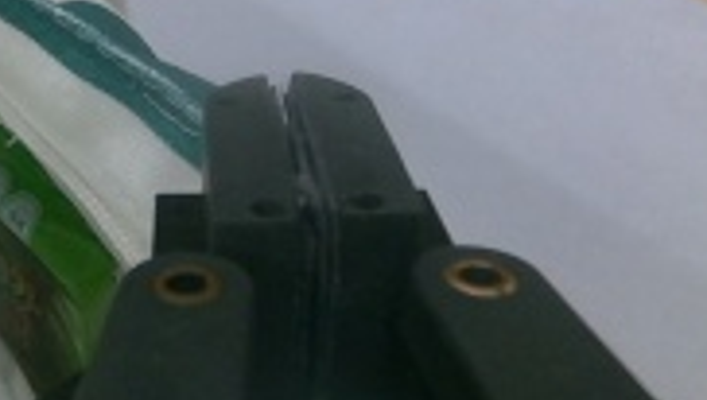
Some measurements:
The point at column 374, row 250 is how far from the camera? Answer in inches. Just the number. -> 3.2
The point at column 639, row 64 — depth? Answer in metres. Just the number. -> 0.352
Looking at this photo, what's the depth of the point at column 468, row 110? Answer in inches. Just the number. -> 13.2
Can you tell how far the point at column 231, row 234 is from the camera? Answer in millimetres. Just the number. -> 78
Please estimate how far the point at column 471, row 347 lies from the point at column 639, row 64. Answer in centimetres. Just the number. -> 31.1
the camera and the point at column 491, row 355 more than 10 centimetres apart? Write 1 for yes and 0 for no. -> 0
